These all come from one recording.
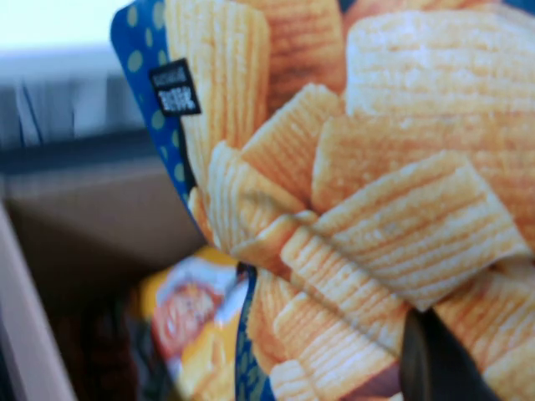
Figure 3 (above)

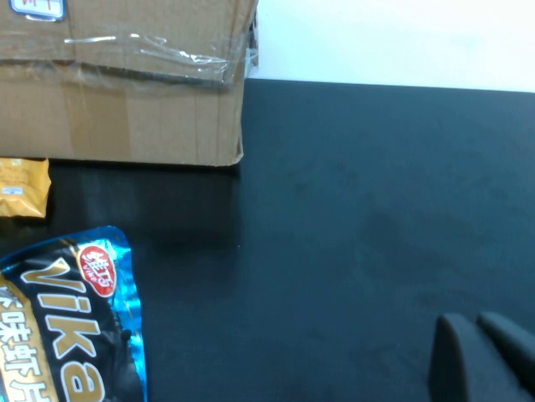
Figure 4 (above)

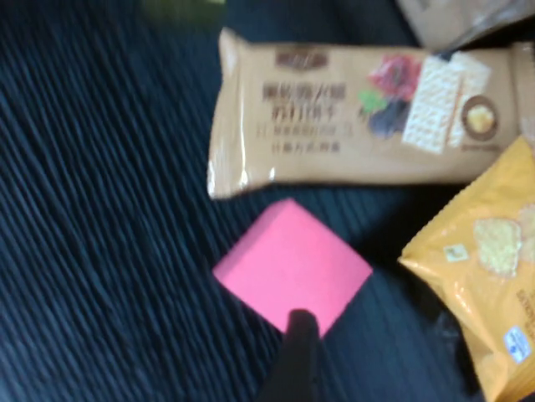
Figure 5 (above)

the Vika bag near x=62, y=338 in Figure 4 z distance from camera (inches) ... 11.5
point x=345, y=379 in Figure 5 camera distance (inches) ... 7.4
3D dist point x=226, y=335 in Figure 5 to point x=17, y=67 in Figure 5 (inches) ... 4.4
